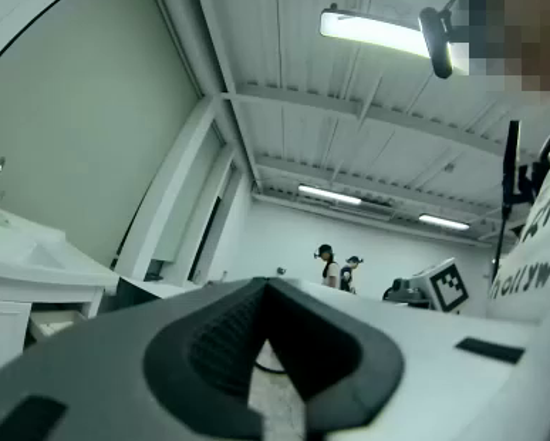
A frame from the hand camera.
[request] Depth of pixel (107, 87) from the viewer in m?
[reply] 0.99 meters.
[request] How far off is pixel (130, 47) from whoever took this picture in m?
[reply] Maybe 0.99 meters.
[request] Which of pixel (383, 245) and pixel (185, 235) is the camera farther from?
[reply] That's pixel (383, 245).
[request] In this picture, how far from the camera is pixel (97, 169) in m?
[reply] That's 1.20 meters.
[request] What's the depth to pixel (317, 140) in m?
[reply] I'd estimate 2.83 meters.
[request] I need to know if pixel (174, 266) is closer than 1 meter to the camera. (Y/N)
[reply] N.
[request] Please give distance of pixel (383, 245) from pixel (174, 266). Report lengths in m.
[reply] Straight line: 3.77 meters.
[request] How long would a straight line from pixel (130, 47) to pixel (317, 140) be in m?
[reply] Roughly 2.46 meters.
